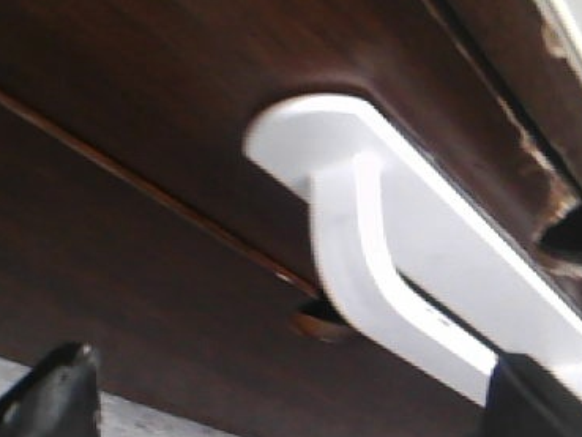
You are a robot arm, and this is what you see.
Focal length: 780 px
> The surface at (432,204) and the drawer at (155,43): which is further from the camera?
The surface at (432,204) is deeper.
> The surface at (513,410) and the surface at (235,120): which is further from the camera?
The surface at (235,120) is deeper.
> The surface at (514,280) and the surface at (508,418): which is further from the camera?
The surface at (514,280) is deeper.
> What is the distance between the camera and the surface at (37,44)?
I'd say 139 millimetres.
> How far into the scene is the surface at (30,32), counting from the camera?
Looks like 136 millimetres.
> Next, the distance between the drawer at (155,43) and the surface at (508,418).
About 85 millimetres, straight-line.
